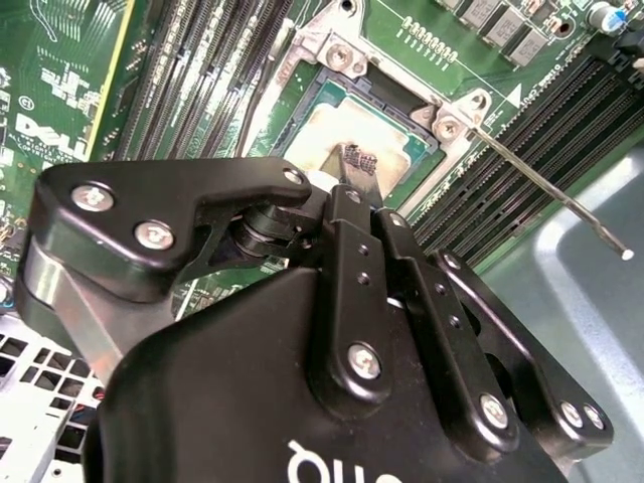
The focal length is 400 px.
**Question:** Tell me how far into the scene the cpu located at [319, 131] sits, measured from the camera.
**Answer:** ~145 millimeters.

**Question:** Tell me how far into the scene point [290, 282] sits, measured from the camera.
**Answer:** ~86 millimeters.

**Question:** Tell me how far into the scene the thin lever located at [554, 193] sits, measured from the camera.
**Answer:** ~108 millimeters.

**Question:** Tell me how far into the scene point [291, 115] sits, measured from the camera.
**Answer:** ~147 millimeters.

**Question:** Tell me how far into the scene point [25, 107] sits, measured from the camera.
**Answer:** ~148 millimeters.

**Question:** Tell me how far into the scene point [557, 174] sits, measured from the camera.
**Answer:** ~160 millimeters.

